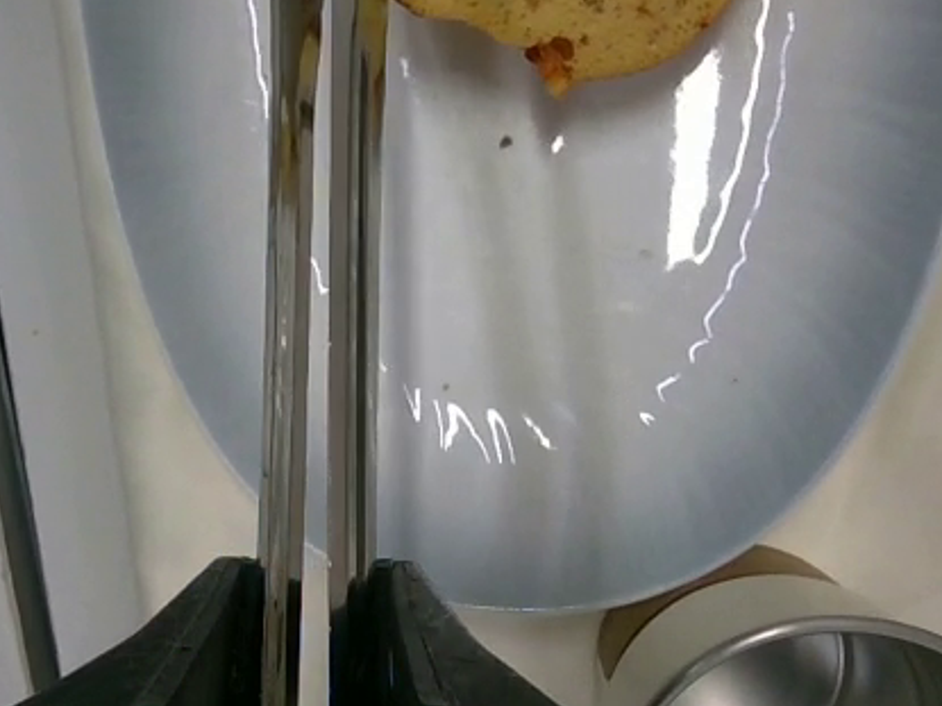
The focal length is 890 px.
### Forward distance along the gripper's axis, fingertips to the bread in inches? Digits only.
4.7

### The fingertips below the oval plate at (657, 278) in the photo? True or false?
True.

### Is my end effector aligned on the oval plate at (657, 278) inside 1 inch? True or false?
False.

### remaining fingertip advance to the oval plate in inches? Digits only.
3.6

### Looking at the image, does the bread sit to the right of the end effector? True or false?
True.

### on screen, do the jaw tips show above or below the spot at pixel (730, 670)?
Above.

